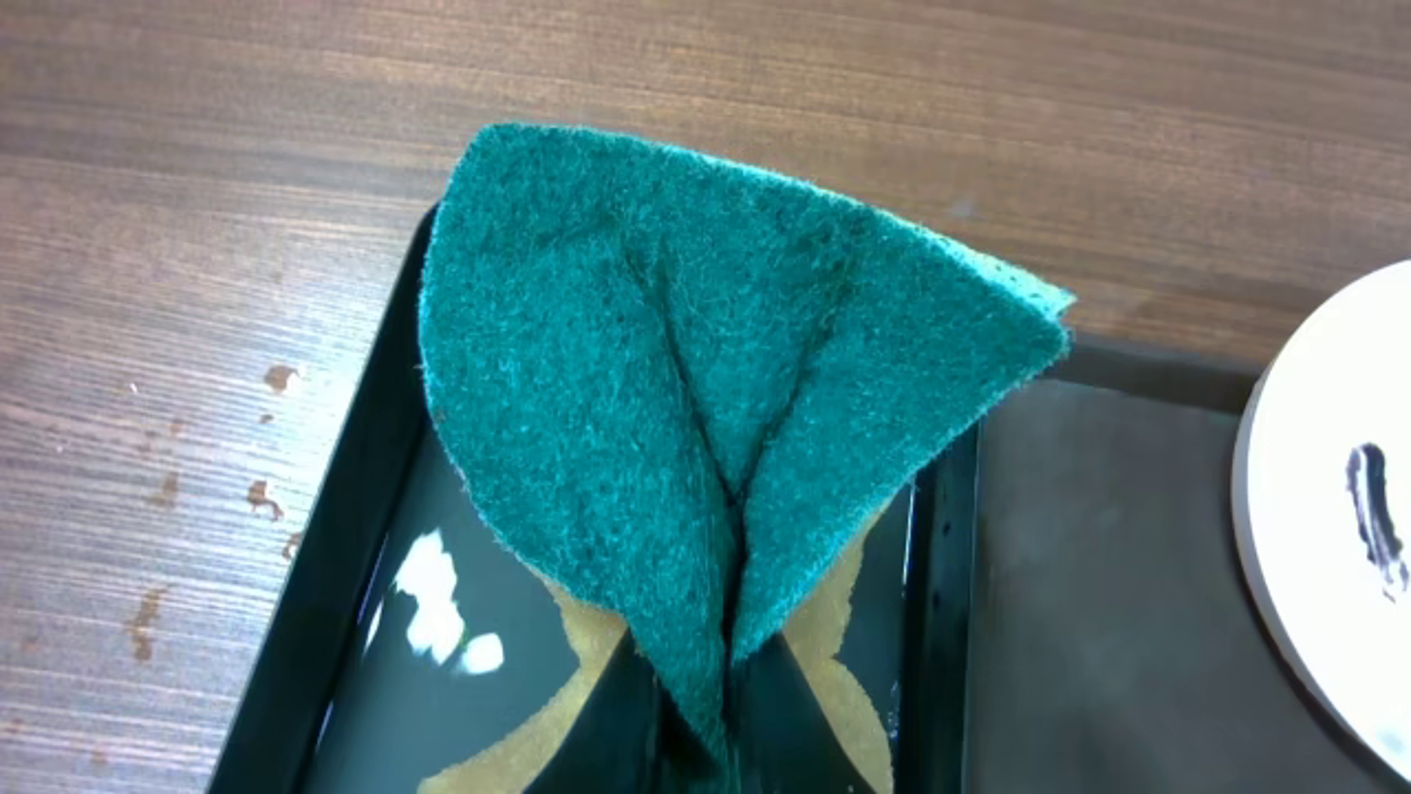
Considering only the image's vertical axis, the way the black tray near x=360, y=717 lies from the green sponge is down.
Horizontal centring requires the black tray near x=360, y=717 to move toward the right.
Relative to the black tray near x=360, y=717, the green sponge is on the right in the image.
